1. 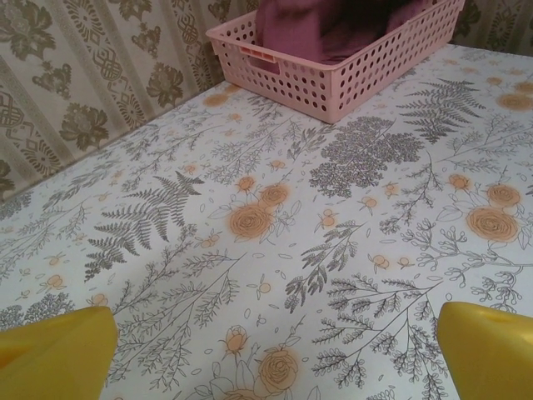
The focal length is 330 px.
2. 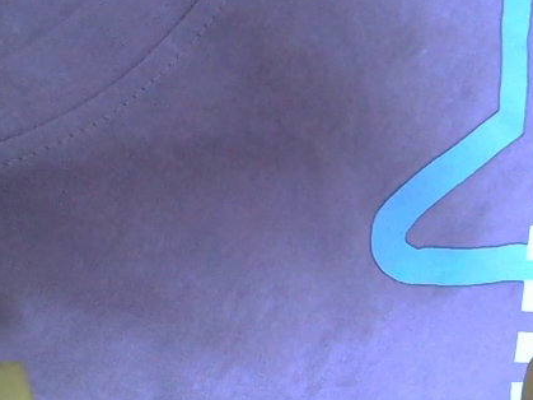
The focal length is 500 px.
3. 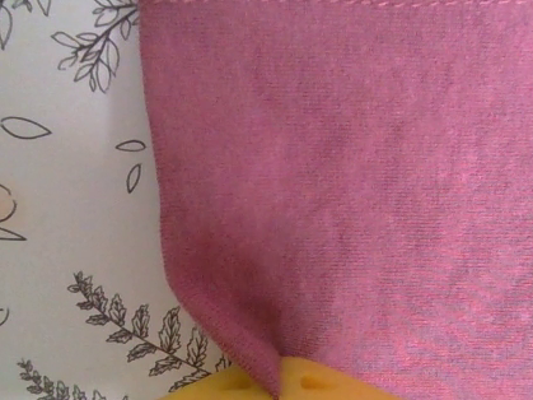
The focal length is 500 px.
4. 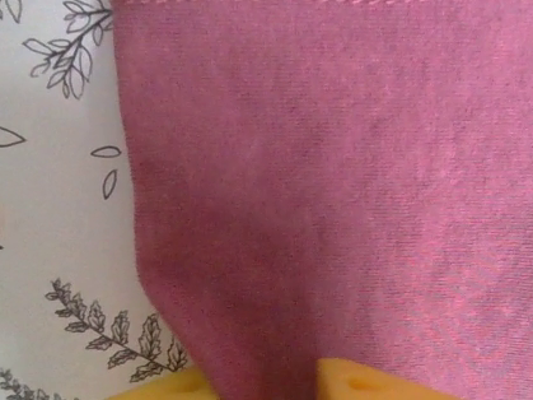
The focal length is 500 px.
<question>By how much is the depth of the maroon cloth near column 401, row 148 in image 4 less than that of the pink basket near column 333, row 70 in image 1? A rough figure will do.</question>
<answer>27 centimetres.</answer>
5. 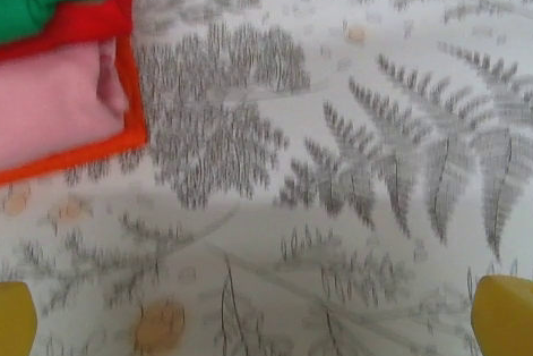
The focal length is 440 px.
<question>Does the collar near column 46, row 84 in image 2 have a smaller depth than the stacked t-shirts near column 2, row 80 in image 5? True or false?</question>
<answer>True.</answer>
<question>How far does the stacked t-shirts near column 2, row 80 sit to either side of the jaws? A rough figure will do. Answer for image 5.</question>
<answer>10 centimetres left.</answer>
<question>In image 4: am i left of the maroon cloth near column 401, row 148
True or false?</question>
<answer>True.</answer>
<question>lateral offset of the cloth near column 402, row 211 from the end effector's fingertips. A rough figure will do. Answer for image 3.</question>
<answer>2 centimetres right.</answer>
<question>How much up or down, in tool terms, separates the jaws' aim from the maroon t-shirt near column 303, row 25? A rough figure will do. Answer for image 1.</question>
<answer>9 centimetres up.</answer>
